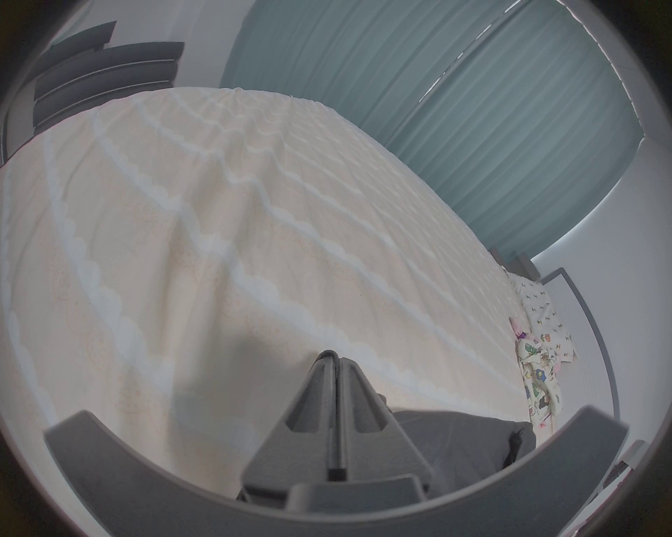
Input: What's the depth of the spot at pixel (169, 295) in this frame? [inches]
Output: approximately 3.0 in
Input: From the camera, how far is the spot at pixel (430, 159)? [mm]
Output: approximately 1092 mm
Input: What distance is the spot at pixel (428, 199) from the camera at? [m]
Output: approximately 0.641 m
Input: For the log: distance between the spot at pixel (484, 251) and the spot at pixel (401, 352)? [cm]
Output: approximately 108.9 cm
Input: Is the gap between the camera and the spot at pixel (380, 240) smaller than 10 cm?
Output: no
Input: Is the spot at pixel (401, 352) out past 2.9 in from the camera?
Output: yes
